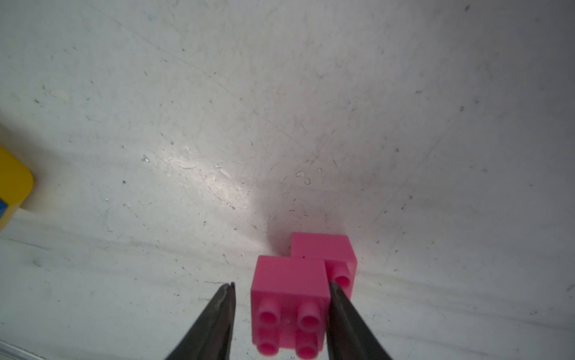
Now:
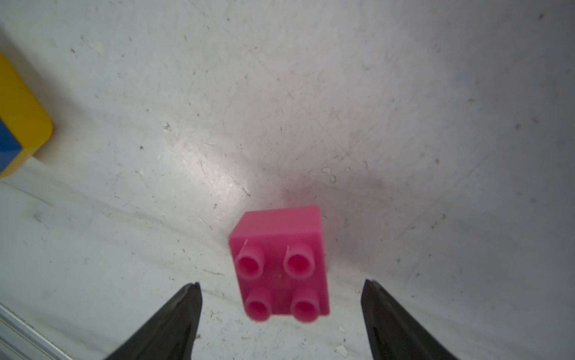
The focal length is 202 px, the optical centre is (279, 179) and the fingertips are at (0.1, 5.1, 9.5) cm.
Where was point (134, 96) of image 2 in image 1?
[107, 135]
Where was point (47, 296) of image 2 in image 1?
[62, 332]
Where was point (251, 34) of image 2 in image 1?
[207, 61]
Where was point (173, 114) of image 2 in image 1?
[148, 146]
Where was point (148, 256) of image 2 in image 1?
[151, 279]
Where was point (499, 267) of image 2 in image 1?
[464, 232]
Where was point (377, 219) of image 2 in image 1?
[353, 210]
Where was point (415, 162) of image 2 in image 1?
[378, 154]
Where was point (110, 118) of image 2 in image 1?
[88, 159]
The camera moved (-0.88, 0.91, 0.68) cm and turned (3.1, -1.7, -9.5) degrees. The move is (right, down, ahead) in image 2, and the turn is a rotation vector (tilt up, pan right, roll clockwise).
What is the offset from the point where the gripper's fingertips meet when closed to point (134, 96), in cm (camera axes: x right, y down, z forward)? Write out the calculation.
Same point in image 1: (107, 135)
Lens distortion: small, but non-square pixels can throw off triangulation
Depth ≈ 9.9 cm
Right of the camera ≈ -7.1 cm
Down from the camera ≈ -3.8 cm
From the fingertips = (right, down, depth) - fingertips = (-7.1, -3.8, 9.9) - (0.1, 5.1, 9.5) = (-7.2, -8.9, 0.4) cm
Between the fingers? no
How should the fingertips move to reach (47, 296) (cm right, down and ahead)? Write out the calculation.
Same point in image 1: (62, 332)
Lens distortion: small, but non-square pixels can throw off triangulation
Depth ≈ 15.3 cm
Right of the camera ≈ -17.6 cm
Down from the camera ≈ 8.3 cm
From the fingertips = (right, down, depth) - fingertips = (-17.6, 8.3, 15.3) - (0.1, 5.1, 9.5) = (-17.7, 3.2, 5.8) cm
Between the fingers? no
